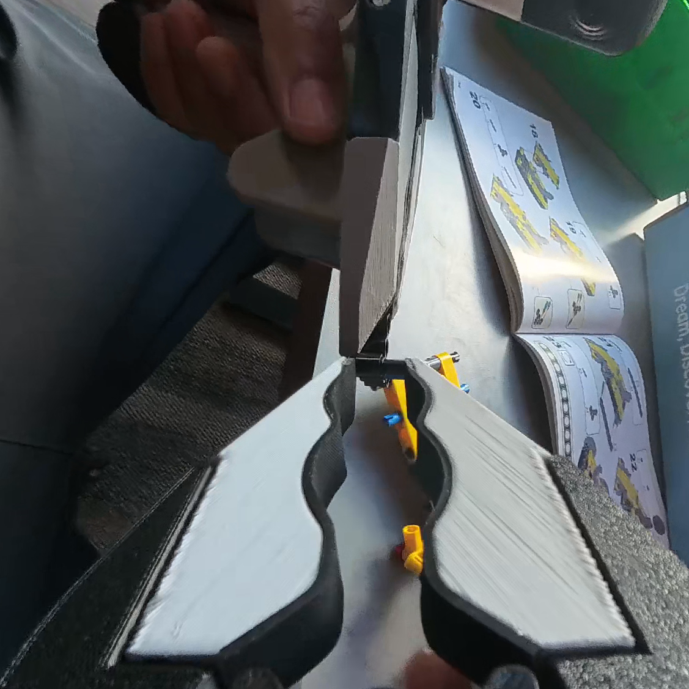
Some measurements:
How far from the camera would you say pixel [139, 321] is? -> 29.3 cm.
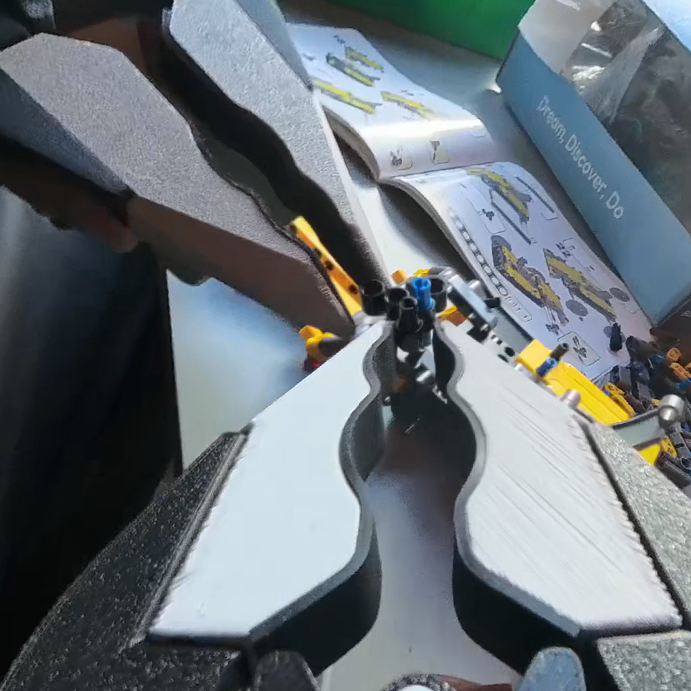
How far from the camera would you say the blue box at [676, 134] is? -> 31.3 cm.
